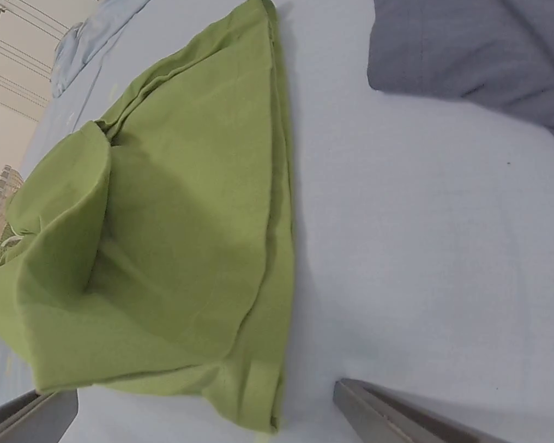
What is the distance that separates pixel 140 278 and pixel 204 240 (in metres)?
0.040

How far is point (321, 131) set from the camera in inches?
4.87

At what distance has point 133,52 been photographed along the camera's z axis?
1.173 ft

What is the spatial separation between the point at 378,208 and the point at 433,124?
0.124 ft

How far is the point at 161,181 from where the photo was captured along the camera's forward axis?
14.9 centimetres

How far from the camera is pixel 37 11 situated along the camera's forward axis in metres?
0.880

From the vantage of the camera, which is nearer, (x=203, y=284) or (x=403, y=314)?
(x=403, y=314)

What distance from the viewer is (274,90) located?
0.140 metres

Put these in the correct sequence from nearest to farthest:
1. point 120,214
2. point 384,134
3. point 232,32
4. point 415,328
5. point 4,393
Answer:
point 415,328, point 384,134, point 120,214, point 232,32, point 4,393

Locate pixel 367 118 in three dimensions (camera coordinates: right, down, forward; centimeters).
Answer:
(3.7, -4.1, 11.4)

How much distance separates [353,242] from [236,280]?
0.145 ft

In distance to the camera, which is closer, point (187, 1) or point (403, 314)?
point (403, 314)

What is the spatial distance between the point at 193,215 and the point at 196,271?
0.093 ft

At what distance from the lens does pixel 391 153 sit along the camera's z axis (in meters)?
0.104

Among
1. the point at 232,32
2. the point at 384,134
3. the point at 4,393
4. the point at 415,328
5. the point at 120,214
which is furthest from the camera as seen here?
the point at 4,393

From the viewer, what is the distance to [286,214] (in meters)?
0.112

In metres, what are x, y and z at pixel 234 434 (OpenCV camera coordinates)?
(-0.012, 0.080, 0.089)

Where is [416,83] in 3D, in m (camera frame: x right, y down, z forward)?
(0.055, -0.052, 0.103)

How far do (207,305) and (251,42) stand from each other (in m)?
0.162

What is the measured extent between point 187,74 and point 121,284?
0.147 meters

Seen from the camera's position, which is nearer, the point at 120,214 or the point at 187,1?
the point at 120,214

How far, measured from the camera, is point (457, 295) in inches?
3.02

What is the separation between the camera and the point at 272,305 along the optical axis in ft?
0.325
